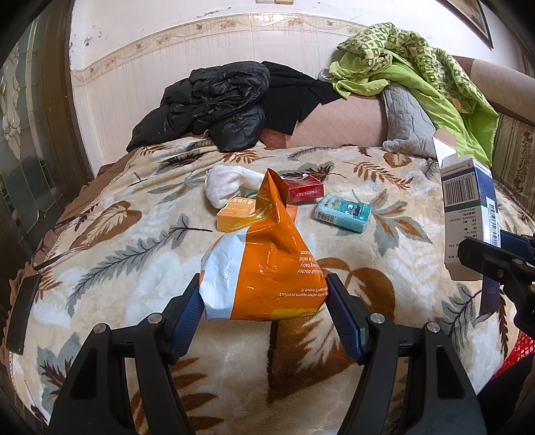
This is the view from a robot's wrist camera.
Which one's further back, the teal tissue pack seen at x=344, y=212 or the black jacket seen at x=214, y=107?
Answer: The black jacket.
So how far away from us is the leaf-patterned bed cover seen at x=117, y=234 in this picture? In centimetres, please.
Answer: 27.1 centimetres.
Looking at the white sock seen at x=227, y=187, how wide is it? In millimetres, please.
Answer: 48 millimetres.
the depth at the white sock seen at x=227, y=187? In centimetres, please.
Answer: 27.3 centimetres.
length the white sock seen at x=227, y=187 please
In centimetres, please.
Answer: 7.5 centimetres.
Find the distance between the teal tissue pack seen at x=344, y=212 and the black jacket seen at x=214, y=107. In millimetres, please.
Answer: 496 millimetres.
